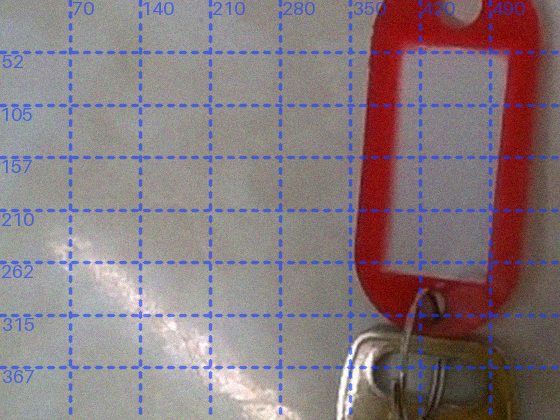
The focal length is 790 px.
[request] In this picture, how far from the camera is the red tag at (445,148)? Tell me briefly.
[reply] From the lens, the red tag at (445,148) is about 10.1 centimetres away.
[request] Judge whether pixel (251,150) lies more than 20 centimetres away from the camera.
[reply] No.
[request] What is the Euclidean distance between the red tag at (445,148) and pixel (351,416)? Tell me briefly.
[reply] Straight-line distance, the red tag at (445,148) to pixel (351,416): 3.9 centimetres.
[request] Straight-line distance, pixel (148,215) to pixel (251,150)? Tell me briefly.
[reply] Pixel (148,215) and pixel (251,150) are 1.9 centimetres apart.
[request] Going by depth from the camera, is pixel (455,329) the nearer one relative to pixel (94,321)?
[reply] Yes.
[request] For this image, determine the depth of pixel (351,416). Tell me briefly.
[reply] Relative to the camera, pixel (351,416) sits at a depth of 10.8 centimetres.
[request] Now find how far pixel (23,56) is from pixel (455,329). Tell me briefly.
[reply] Pixel (455,329) and pixel (23,56) are 7.7 centimetres apart.
